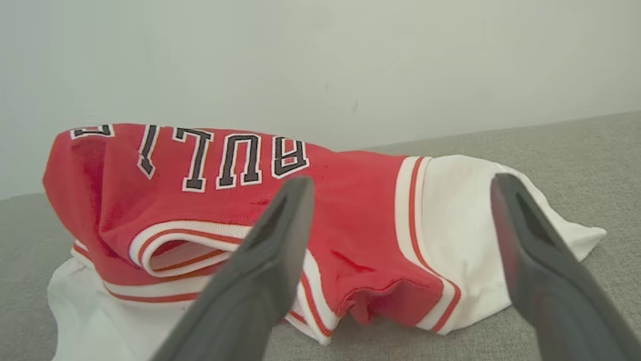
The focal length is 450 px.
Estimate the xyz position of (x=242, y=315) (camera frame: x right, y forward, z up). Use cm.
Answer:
(-1.3, 7.8, -2.3)

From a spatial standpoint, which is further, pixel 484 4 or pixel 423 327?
pixel 484 4

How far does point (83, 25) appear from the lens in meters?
0.678

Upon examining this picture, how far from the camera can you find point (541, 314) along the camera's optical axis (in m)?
0.073

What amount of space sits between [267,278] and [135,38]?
2.170 ft

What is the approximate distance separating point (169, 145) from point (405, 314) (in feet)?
0.645

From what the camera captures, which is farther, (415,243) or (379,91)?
(379,91)

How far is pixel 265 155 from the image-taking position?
0.334 meters

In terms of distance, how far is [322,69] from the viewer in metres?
0.619

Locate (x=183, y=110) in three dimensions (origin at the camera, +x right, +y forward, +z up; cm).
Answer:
(-19.3, 69.7, 10.2)

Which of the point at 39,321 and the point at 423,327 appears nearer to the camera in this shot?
the point at 423,327

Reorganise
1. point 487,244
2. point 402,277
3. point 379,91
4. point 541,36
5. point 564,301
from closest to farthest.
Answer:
point 564,301
point 402,277
point 487,244
point 541,36
point 379,91

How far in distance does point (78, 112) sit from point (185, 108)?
6.66 inches

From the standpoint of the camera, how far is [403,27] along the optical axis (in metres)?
0.567

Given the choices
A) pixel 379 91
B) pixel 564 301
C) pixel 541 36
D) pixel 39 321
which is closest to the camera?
pixel 564 301

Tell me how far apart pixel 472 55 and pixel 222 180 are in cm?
39.5

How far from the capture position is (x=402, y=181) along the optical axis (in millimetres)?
284

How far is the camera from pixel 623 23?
1.606 feet

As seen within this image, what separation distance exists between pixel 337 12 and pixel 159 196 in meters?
0.389

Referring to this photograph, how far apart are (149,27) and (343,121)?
0.942ft

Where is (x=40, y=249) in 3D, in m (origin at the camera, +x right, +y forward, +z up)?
(-0.237, 0.434, -0.060)

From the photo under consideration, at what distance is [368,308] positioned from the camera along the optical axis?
0.219 metres

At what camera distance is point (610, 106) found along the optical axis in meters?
0.534
